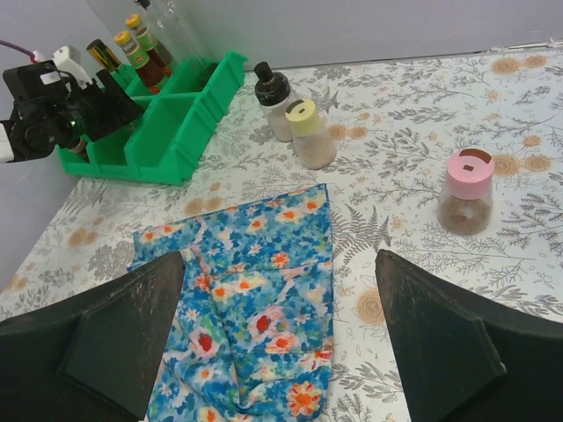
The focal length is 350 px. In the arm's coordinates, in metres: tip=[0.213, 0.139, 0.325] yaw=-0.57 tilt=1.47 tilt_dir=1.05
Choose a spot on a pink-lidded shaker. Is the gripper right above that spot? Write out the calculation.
Pink-lidded shaker: pixel (466, 194)
Going straight down, the gripper lands at: (376, 373)
Offset right in the picture ≈ 0.131 m
Offset up in the picture ≈ 0.162 m
Picture right, in the arm's axes = (cos(yaw), sin(yaw)) = (cos(-0.57), sin(-0.57)) = (0.842, -0.540)
Picture up, in the arm's axes = (-sin(yaw), cos(yaw)) = (0.540, 0.842)
Move = offset right * picture right + offset up * picture up = 0.131 * (0.842, -0.540) + 0.162 * (0.540, 0.842) = (0.198, 0.066) m
New position = tip + move = (0.213, 0.139) + (0.198, 0.066) = (0.411, 0.205) m
Length of the move = sqrt(0.198^2 + 0.066^2) = 0.209 m
Lined up (within 0.02 m)? 0.209 >= 0.02, so no
